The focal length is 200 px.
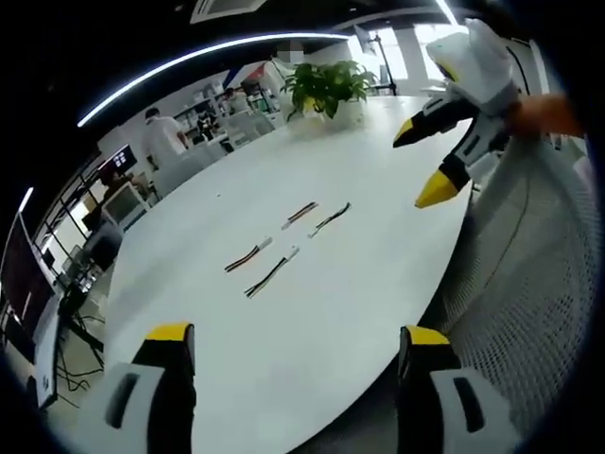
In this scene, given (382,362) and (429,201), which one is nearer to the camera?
(382,362)

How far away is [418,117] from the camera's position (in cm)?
18.7

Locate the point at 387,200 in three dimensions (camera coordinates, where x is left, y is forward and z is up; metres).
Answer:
(-0.144, 0.311, 0.057)

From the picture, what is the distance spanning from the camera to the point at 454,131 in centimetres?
46.6

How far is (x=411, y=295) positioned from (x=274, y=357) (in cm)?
15.9

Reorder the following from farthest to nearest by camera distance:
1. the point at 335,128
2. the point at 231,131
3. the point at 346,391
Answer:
the point at 231,131, the point at 335,128, the point at 346,391

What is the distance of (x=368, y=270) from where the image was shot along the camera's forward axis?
0.742ft

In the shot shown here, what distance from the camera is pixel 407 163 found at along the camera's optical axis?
0.39m

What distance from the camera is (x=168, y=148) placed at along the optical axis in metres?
1.88

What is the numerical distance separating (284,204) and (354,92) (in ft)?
1.87

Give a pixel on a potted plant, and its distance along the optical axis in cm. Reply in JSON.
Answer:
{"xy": [326, 86], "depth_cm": 58.8}

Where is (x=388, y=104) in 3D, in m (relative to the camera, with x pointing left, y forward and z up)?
(-0.593, 1.046, 0.882)

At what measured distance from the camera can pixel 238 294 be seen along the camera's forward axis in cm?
26.2

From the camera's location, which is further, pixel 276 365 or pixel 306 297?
pixel 306 297

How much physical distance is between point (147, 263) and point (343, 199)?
0.53 metres

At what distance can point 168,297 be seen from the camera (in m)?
0.30

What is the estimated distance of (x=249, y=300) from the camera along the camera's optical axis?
0.25 m

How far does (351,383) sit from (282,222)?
0.28 metres

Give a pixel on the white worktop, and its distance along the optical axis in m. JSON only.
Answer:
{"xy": [312, 312], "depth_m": 0.210}
